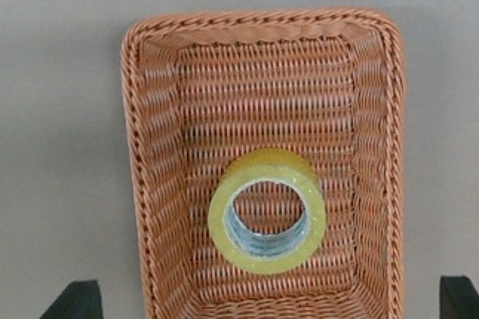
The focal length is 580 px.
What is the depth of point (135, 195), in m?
0.52
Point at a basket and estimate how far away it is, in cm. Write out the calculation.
Location: (221, 85)
Endpoints: (134, 192), (401, 180)
Apparent size = sqrt((401 - 134)^2 + (192 - 180)^2) = 267 px
Physical size ≈ 24.2 cm
Depth = focal length * physical size / apparent size = 580 * 24.2 / 267 = 52.6 cm
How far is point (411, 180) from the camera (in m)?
0.58
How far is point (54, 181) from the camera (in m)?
0.57
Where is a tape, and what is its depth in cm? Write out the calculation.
Location: (264, 254)
Endpoints: (266, 149), (266, 273)
Apparent size = 273 - 149 = 124 px
Physical size ≈ 12.0 cm
Depth = focal length * physical size / apparent size = 580 * 12.0 / 124 = 56.1 cm
